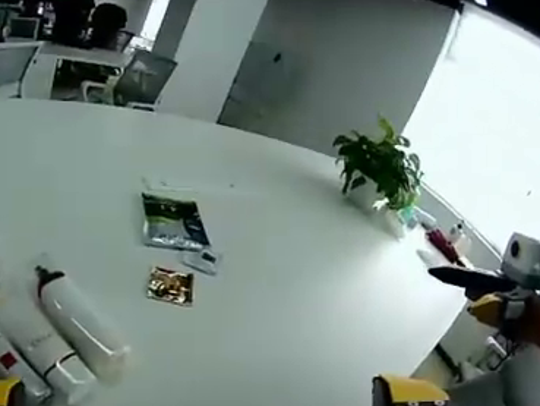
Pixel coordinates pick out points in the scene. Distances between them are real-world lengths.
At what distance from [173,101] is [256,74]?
4.169ft

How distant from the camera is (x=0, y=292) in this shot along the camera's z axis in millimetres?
248

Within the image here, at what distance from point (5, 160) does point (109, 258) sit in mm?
356

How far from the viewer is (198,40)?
263.4 cm

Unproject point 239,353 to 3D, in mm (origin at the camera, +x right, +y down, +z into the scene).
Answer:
(-34, 192, 361)

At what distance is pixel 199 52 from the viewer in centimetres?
272.0

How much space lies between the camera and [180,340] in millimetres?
337

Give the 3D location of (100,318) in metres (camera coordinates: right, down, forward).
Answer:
(-0.175, 0.120, 0.271)

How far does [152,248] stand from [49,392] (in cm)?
29.0

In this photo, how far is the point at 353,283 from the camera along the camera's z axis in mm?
664

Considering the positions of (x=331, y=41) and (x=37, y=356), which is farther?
(x=331, y=41)

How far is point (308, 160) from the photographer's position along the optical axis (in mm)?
1505

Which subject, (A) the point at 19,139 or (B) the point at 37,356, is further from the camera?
(A) the point at 19,139

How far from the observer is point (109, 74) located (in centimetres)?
237.6

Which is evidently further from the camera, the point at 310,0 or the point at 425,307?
the point at 310,0

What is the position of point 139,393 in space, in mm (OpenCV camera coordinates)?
(-126, 195, 251)

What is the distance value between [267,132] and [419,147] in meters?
1.762

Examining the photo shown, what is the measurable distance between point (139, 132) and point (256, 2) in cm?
262.4

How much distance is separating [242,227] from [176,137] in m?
0.486

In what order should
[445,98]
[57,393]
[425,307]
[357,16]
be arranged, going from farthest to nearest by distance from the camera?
[357,16] > [445,98] > [425,307] > [57,393]

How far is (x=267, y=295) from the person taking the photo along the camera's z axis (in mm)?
490

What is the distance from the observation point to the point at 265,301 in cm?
47.5

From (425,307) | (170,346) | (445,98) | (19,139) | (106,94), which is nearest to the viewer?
(170,346)
